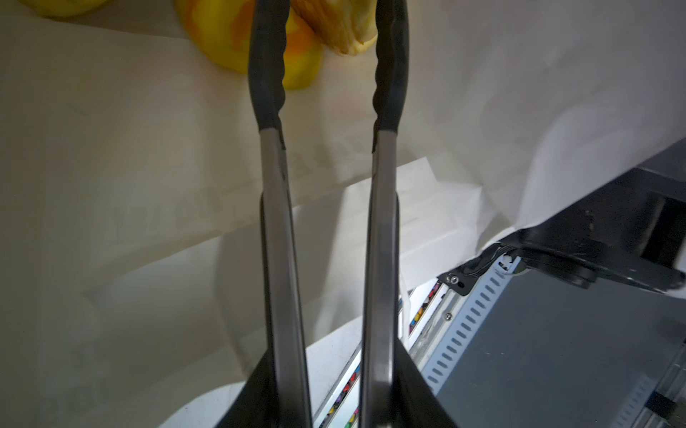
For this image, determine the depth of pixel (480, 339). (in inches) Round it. Depth: 13 inches.
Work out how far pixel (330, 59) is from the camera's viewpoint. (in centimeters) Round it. 17 centimeters from the camera.
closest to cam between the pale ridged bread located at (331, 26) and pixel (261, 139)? Closer: pixel (261, 139)
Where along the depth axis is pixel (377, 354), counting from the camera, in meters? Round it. It's 0.06 meters away.
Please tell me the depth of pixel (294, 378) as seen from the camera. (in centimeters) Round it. Depth: 6 centimeters.
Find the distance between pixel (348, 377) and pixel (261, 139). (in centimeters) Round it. 30 centimeters
